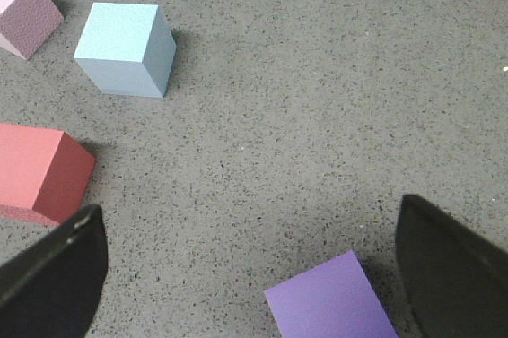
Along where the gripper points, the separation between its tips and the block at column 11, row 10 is 31.3 centimetres.
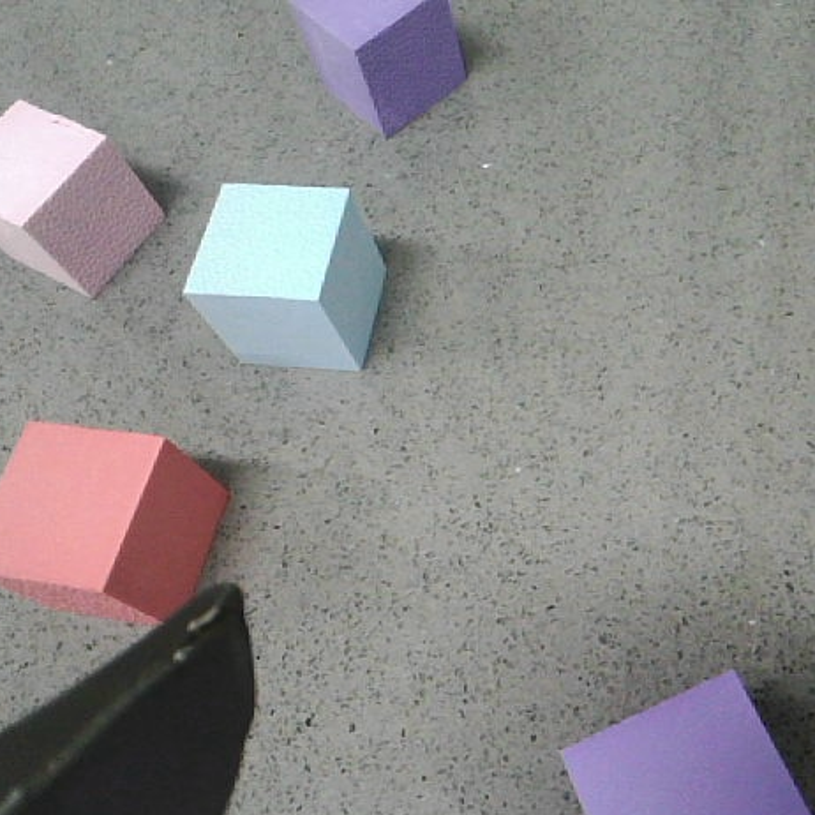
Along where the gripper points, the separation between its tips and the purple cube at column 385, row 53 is 37.3 centimetres.
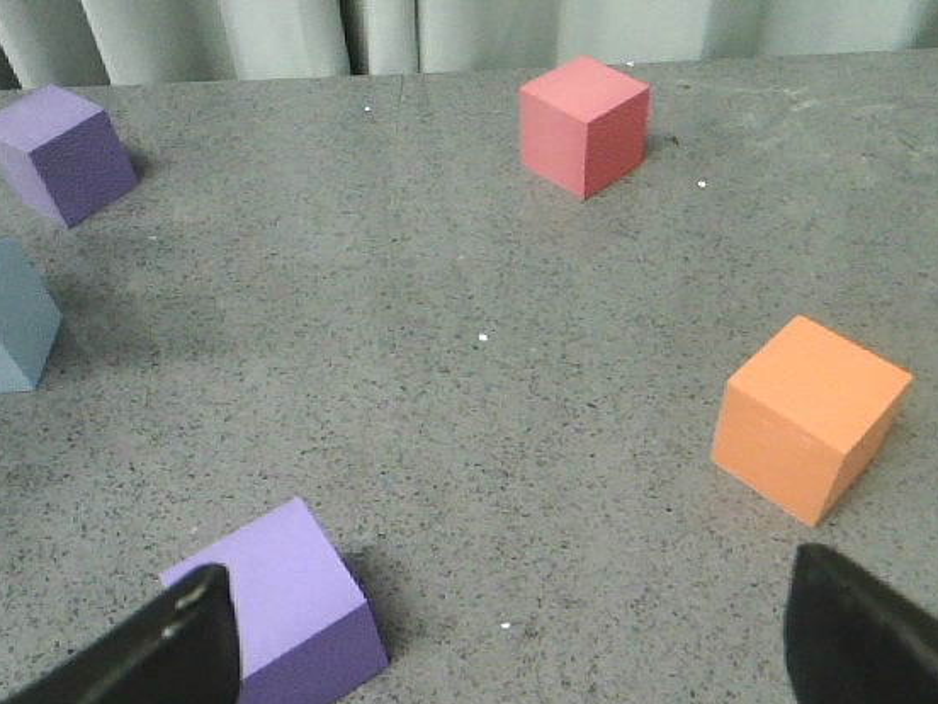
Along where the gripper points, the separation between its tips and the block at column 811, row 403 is 24.8 centimetres.
